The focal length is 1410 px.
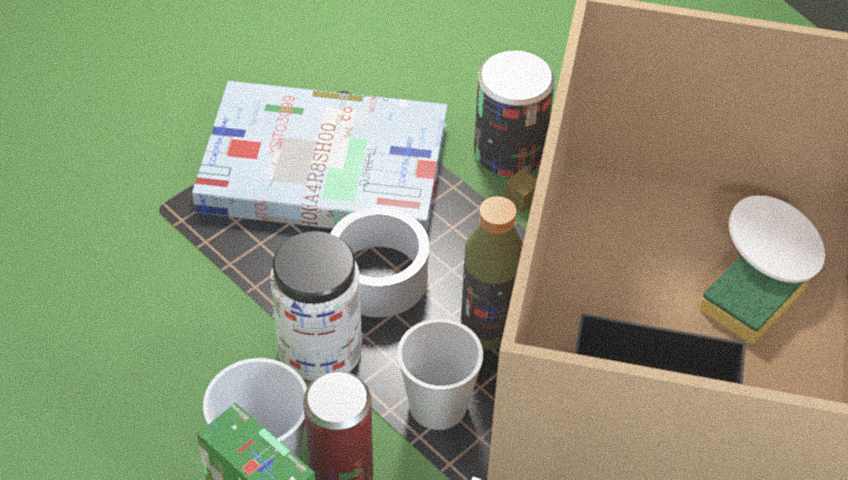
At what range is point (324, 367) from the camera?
48.47 inches

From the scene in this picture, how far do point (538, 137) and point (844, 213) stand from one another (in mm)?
311

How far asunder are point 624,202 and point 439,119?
8.03 inches

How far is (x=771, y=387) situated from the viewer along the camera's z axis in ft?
4.12

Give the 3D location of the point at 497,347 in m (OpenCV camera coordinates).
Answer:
(0.067, 0.098, 1.281)

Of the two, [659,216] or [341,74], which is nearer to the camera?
[659,216]

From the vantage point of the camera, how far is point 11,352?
1.27 meters

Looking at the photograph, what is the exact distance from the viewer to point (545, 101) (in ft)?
4.42

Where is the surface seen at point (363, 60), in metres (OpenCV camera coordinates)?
(-0.065, -0.194, 1.522)

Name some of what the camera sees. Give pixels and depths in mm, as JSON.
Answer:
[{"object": "coaster", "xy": [776, 239], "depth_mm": 1312}, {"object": "bottle", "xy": [490, 271], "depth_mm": 1193}]

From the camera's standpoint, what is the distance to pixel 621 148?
4.556 ft

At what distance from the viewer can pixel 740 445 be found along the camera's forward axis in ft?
3.41

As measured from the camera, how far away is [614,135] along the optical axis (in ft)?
4.52

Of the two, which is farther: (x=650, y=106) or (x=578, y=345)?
(x=650, y=106)

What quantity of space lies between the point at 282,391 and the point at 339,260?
0.12 meters

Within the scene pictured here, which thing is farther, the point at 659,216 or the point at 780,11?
the point at 780,11

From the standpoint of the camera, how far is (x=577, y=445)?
1.09 metres

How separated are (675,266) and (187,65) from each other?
1.851 feet
